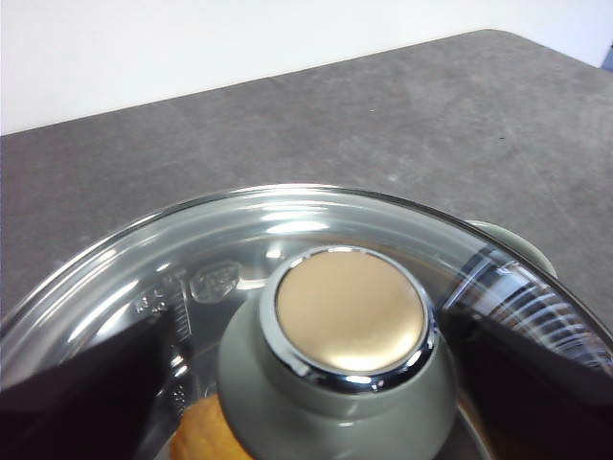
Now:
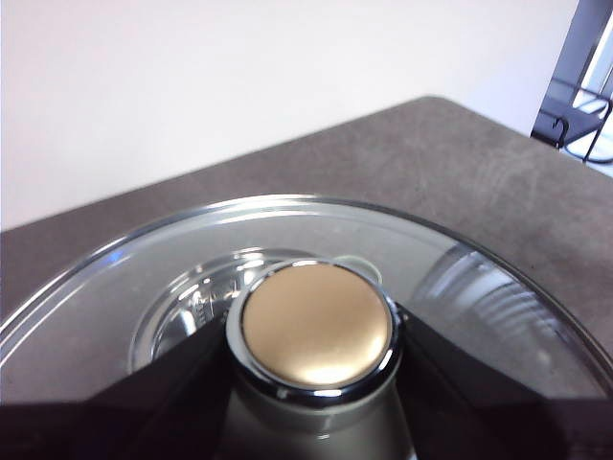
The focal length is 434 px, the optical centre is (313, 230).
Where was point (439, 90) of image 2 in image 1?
[499, 22]
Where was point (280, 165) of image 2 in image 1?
[301, 97]
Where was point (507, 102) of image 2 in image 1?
[567, 54]
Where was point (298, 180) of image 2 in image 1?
[328, 118]
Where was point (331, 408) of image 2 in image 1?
moved
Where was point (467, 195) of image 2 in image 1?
[575, 149]
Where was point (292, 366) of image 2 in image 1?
moved
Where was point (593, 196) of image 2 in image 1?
out of view
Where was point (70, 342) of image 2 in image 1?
out of view
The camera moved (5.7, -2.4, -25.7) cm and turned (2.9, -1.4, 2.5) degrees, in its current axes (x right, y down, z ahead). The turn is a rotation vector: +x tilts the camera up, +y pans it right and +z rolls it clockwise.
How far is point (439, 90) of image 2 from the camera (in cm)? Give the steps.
Same point in image 1: (499, 22)
Lens distortion: small
With the camera's turn undone = (499, 22) rotated by (-2.9, 1.4, -2.5) degrees = (499, 38)
Parallax in x = 499 - 439 = 60 px
Pixels from centre = 499 - 313 = 186 px
Depth = (focal length × move right - pixels from centre × move ahead) / parallax = (434 × 5.7 - 186 × (-25.7)) / 60 = (2473.8 - (-4780.2)) / 60 = 7254 / 60 = 120.9 cm
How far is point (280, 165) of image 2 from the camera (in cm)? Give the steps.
Same point in image 1: (301, 97)
Lens distortion: small
With the camera's turn undone = (301, 97) rotated by (-2.9, 1.4, -2.5) degrees = (306, 121)
Parallax in y = 121 - 165 = -44 px
Pixels from centre = 121 - 230 = -109 px
Depth = (focal length × move down - pixels from centre × move ahead) / parallax = (434 × (-2.4) - (-109) × (-25.7)) / (-44) = (-1041.6 - 2801.3) / (-44) = -3842.9 / (-44) = 87.3 cm
